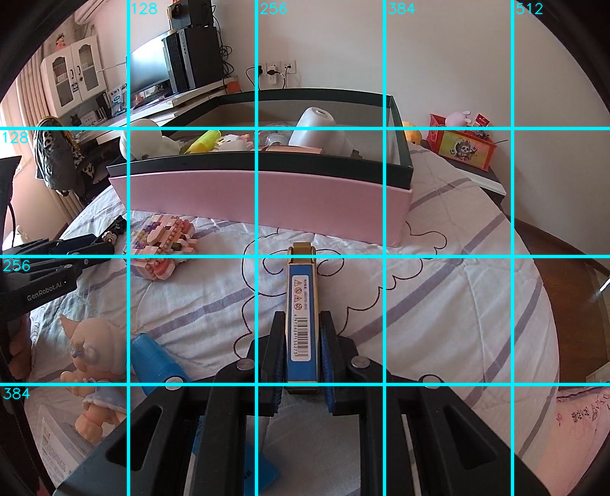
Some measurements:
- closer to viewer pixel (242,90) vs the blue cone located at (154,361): The blue cone located at (154,361)
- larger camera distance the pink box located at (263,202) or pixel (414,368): The pink box located at (263,202)
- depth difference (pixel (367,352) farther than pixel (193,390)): 4.1 centimeters
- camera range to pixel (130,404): 8.8 centimeters
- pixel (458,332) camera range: 10.5 centimeters
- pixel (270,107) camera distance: 30.2 centimeters
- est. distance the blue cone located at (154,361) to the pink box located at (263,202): 11.8 centimeters
